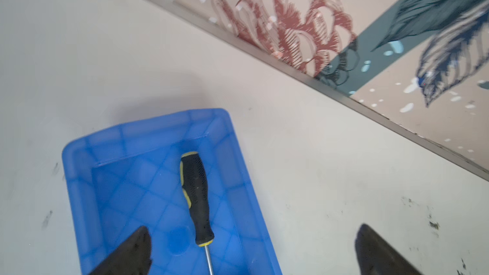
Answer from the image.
**is it lined up with the screwdriver at column 196, row 199 within 4 cm or not
(A) Yes
(B) No**
B

**Which side of the fingers is the blue bin at column 76, row 189 on, and how far over?
(A) left by 12 cm
(B) right by 12 cm**
A

**What's the range from the camera to the blue bin at column 76, row 189?
(A) 15 cm
(B) 8 cm**
A

